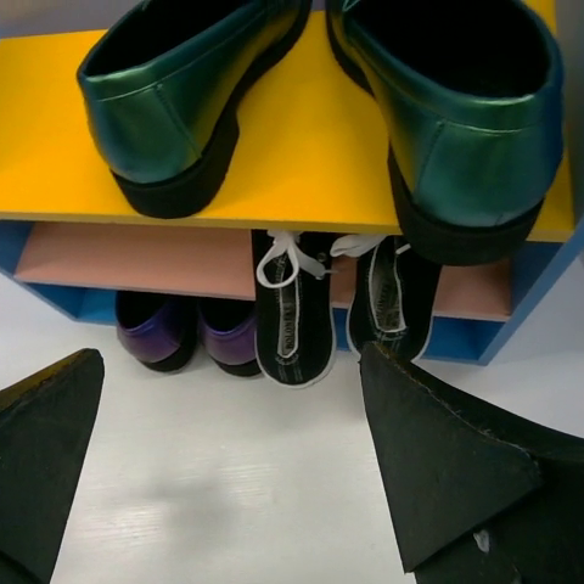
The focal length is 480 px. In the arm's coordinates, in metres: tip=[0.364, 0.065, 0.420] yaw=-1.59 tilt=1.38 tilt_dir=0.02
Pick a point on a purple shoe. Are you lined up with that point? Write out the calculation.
Purple shoe: at (226, 321)
Going straight down, the gripper lands at: (334, 495)
Offset right in the image ≈ -0.079 m
Offset up in the image ≈ 0.148 m
Image right, in the arm's axes = (cos(yaw), sin(yaw)) = (cos(-1.59), sin(-1.59)) = (-0.019, -1.000)
Image up, in the arm's axes = (-sin(yaw), cos(yaw)) = (1.000, -0.019)
Move = offset right * image right + offset up * image up = -0.079 * (-0.019, -1.000) + 0.148 * (1.000, -0.019) = (0.150, 0.076) m
New position = tip + move = (0.364, 0.065) + (0.150, 0.076) = (0.514, 0.141) m
Distance to move = sqrt(0.150^2 + 0.076^2) = 0.168 m
Lined up (within 0.02 m)? 0.168 >= 0.02, so no
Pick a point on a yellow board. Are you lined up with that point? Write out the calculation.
Yellow board: at (18, 158)
Going straight down, the gripper lands at: (334, 495)
Offset right in the image ≈ -0.207 m
Offset up in the image ≈ 0.231 m
Image right, in the arm's axes = (cos(yaw), sin(yaw)) = (cos(-1.59), sin(-1.59)) = (-0.019, -1.000)
Image up, in the arm's axes = (-sin(yaw), cos(yaw)) = (1.000, -0.019)
Move = offset right * image right + offset up * image up = -0.207 * (-0.019, -1.000) + 0.231 * (1.000, -0.019) = (0.235, 0.203) m
New position = tip + move = (0.364, 0.065) + (0.235, 0.203) = (0.599, 0.268) m
Distance to move = sqrt(0.235^2 + 0.203^2) = 0.311 m
Lined up (within 0.02 m)? 0.311 >= 0.02, so no
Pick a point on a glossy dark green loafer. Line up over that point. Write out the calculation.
Glossy dark green loafer: at (164, 79)
Going straight down, the gripper lands at: (334, 495)
Offset right in the image ≈ -0.041 m
Offset up in the image ≈ 0.167 m
Image right, in the arm's axes = (cos(yaw), sin(yaw)) = (cos(-1.59), sin(-1.59)) = (-0.019, -1.000)
Image up, in the arm's axes = (-sin(yaw), cos(yaw)) = (1.000, -0.019)
Move = offset right * image right + offset up * image up = -0.041 * (-0.019, -1.000) + 0.167 * (1.000, -0.019) = (0.168, 0.038) m
New position = tip + move = (0.364, 0.065) + (0.168, 0.038) = (0.532, 0.103) m
Distance to move = sqrt(0.168^2 + 0.038^2) = 0.172 m
Lined up to begin with (within 0.02 m)? 0.172 >= 0.02, so no
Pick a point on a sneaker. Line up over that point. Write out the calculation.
Sneaker: at (297, 335)
Going straight down, the gripper lands at: (334, 495)
Offset right in the image ≈ -0.001 m
Offset up in the image ≈ 0.086 m
Image right, in the arm's axes = (cos(yaw), sin(yaw)) = (cos(-1.59), sin(-1.59)) = (-0.019, -1.000)
Image up, in the arm's axes = (-sin(yaw), cos(yaw)) = (1.000, -0.019)
Move = offset right * image right + offset up * image up = -0.001 * (-0.019, -1.000) + 0.086 * (1.000, -0.019) = (0.086, -0.001) m
New position = tip + move = (0.364, 0.065) + (0.086, -0.001) = (0.450, 0.064) m
Distance to move = sqrt(0.086^2 + (-0.001)^2) = 0.086 m
Lined up to begin with (within 0.02 m)? 0.086 >= 0.02, so no
